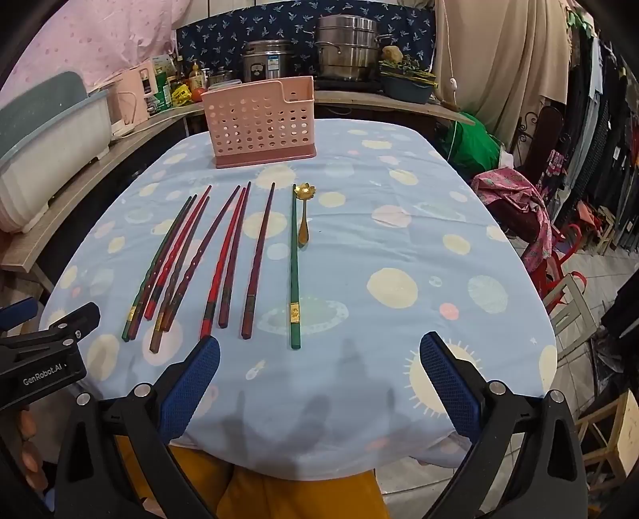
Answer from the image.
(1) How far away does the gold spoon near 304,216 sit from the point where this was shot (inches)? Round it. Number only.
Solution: 11
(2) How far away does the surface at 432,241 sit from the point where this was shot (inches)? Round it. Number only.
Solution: 10
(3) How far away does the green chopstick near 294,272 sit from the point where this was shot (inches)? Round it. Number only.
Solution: 9
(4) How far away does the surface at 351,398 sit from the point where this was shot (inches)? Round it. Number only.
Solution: 6
